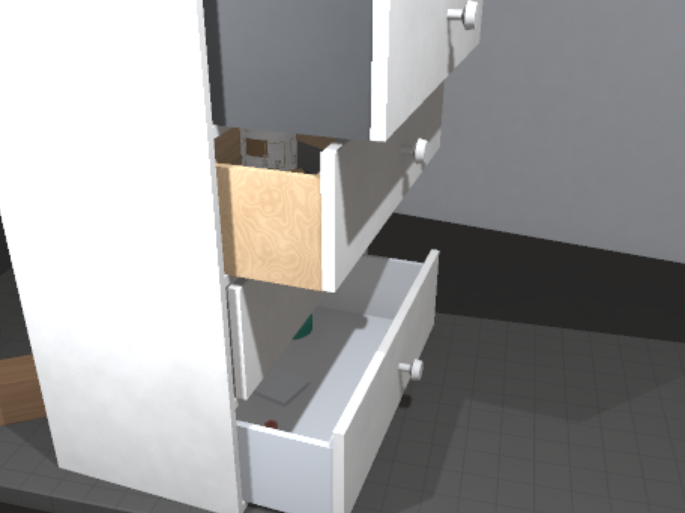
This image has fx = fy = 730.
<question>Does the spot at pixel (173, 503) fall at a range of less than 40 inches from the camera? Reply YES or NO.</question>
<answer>YES</answer>
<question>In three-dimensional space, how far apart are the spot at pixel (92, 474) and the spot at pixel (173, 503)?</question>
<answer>4.4 inches</answer>
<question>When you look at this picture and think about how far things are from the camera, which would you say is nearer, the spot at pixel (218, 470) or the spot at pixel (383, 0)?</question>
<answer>the spot at pixel (383, 0)</answer>
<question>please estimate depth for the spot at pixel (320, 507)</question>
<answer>30.2 inches</answer>
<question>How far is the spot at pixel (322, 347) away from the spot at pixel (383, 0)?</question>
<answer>25.2 inches</answer>
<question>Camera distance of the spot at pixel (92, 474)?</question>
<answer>33.3 inches</answer>
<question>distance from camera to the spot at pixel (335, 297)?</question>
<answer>45.7 inches</answer>
